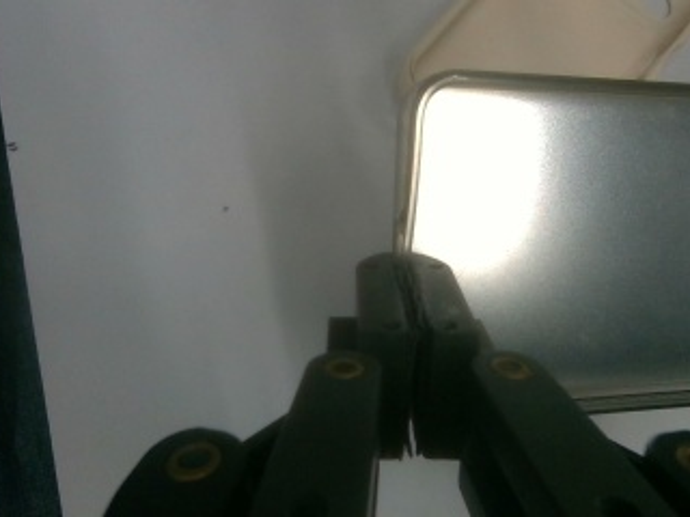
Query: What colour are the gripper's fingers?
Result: The gripper's fingers are black.
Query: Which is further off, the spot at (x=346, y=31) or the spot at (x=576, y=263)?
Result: The spot at (x=346, y=31)
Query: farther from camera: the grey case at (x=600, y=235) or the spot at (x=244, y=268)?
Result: The spot at (x=244, y=268)
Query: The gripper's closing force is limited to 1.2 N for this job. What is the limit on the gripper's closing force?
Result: 1.2 N
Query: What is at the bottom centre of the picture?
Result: A robot gripper
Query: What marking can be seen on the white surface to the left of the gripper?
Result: Small dark specks
